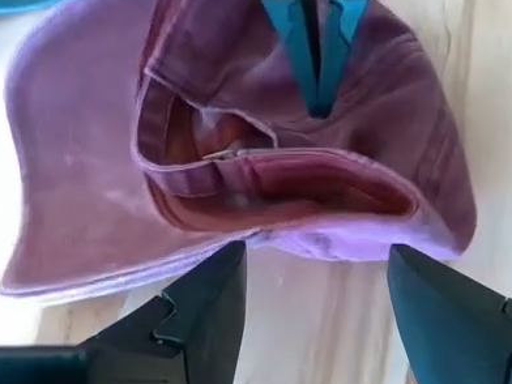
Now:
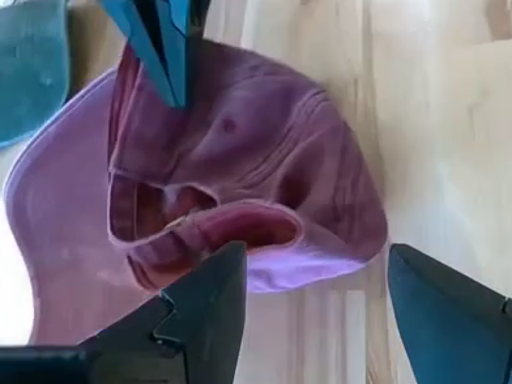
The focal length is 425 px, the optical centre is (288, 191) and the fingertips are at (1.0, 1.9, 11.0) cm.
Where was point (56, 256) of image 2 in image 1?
[58, 159]
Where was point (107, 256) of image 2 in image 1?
[122, 174]
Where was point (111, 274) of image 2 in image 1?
[125, 198]
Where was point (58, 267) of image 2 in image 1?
[58, 172]
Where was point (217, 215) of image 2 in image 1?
[281, 157]
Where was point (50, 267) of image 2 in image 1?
[48, 170]
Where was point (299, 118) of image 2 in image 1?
[383, 64]
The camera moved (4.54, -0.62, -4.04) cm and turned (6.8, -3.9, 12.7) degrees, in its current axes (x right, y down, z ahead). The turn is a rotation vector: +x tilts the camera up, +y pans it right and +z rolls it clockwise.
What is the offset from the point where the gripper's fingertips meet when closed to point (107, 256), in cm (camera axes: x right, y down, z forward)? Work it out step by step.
Same point in image 1: (122, 174)
Lens distortion: small
Without the rotation = (122, 174) rotated by (-6.8, 3.9, -12.7) degrees = (159, 257)
Parallax in x = 159 - 107 = 52 px
Pixels from centre = 159 - 288 = -129 px
Depth = (focal length · move right - pixels from centre · move ahead) / parallax = (425 · 4.54 - (-129) · (-4.04)) / 52 = (1929.5 - 521.16) / 52 = 1408.34 / 52 = 27.1 cm
Right of the camera = (x - centre x) · depth / focal length = (107 - 288) · 27.1 / 425 = -11.5 cm
Down from the camera = (y - centre y) · depth / focal length = (256 - 191) · 27.1 / 425 = 4.1 cm
From the fingertips = (right, down, depth) - fingertips = (-11.5, 4.1, 27.1) - (1.0, 1.9, 11.0) = (-12.5, 2.2, 16.1) cm
Would the fingertips close on that exact spot? no
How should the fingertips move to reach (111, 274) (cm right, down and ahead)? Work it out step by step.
Same point in image 1: (125, 198)
Lens distortion: small
Without the rotation = (125, 198) rotated by (-6.8, 3.9, -12.7) degrees = (166, 280)
Parallax in x = 166 - 111 = 55 px
Pixels from centre = 166 - 288 = -122 px
Depth = (focal length · move right - pixels from centre · move ahead) / parallax = (425 · 4.54 - (-122) · (-4.04)) / 55 = (1929.5 - 492.88) / 55 = 1436.62 / 55 = 26.1 cm
Right of the camera = (x - centre x) · depth / focal length = (111 - 288) · 26.1 / 425 = -10.9 cm
Down from the camera = (y - centre y) · depth / focal length = (274 - 191) · 26.1 / 425 = 5.1 cm
From the fingertips = (right, down, depth) - fingertips = (-10.9, 5.1, 26.1) - (1.0, 1.9, 11.0) = (-11.9, 3.2, 15.1) cm
Would the fingertips close on that exact spot? no
